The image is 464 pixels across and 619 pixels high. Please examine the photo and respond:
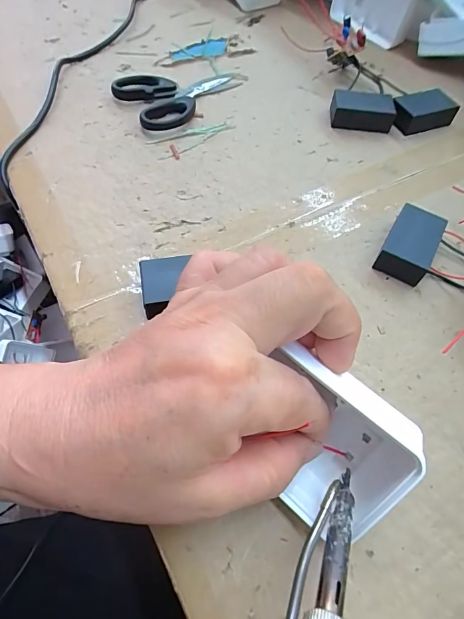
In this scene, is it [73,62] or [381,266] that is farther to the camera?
[73,62]

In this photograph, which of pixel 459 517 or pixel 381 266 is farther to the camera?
pixel 381 266

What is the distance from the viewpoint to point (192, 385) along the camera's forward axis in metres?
0.112

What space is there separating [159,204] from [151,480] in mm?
193

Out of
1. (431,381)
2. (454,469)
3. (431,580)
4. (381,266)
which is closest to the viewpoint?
(431,580)

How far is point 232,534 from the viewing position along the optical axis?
162 mm

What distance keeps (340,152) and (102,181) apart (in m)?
0.184

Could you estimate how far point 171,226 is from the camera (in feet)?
0.827

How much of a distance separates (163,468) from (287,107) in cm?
32.2

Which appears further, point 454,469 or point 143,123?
point 143,123

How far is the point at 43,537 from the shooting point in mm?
325

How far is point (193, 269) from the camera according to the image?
0.163 metres

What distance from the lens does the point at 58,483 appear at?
0.395 feet

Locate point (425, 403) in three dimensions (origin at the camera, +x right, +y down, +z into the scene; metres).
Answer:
(0.099, 0.048, 0.198)

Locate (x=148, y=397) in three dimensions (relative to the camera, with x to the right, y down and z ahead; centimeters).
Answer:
(-2.5, 2.6, 11.5)

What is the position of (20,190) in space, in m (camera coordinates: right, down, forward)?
(-0.145, -0.082, 0.265)

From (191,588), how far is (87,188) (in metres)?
0.239

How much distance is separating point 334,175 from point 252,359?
218 millimetres

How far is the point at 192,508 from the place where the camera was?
0.124 metres

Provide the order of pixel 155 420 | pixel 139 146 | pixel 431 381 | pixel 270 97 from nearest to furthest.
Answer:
pixel 155 420 < pixel 431 381 < pixel 139 146 < pixel 270 97

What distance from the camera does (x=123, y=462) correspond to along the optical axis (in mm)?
114

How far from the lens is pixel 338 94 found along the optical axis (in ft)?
1.049

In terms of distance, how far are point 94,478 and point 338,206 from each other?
0.227m
